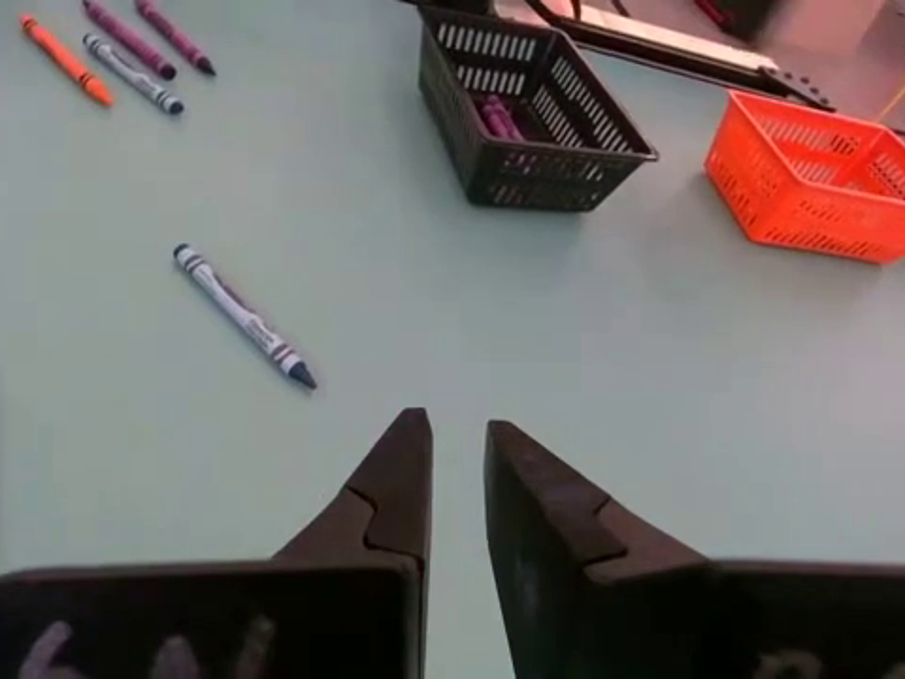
### Looking at this frame, how far are the fingertips from the orange crayon @ <36, 31>? I need it in cm. Reply in plain English.
Estimated at 37.1 cm.

### For a student exercise: find the displacement, in the gripper frame, from the fingertips to the lilac crayon @ <187, 49>. I need it in cm. Reply in plain English.
14.7 cm to the left, 9.3 cm up and 31.7 cm forward to reach the lilac crayon @ <187, 49>.

### Find the left/right offset of the purple crayon @ <121, 31> relative to the tips of the gripper. I need it in cm. Reply in plain English.
Maybe 18.5 cm to the left.

### on the wrist cam picture how far up or down is the purple crayon @ <121, 31> from where the fingers aim
I need it in cm. Reply in plain English.
10.3 cm up in the wrist view.

### Forward gap along the gripper's axis between gripper tips and the purple crayon @ <121, 31>? I need it in cm. Reply in plain English.
Looks like 31.2 cm.

